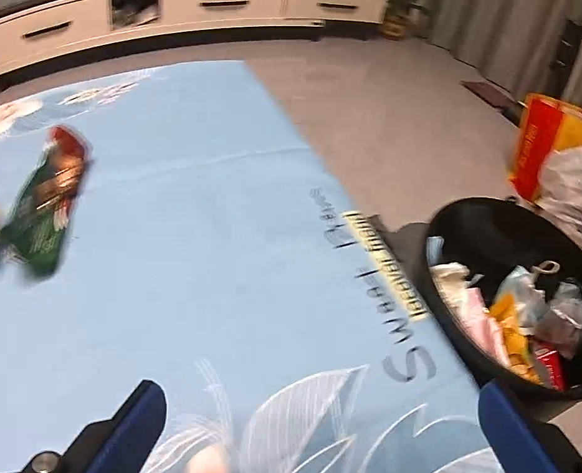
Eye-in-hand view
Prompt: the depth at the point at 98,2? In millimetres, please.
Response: roughly 1285 millimetres

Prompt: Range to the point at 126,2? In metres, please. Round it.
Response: roughly 1.39 metres

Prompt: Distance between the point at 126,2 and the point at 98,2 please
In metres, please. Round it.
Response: roughly 0.15 metres

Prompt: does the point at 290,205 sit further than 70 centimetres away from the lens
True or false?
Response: false

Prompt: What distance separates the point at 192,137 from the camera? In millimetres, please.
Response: roughly 366 millimetres

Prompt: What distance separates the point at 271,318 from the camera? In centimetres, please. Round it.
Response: roughly 24 centimetres

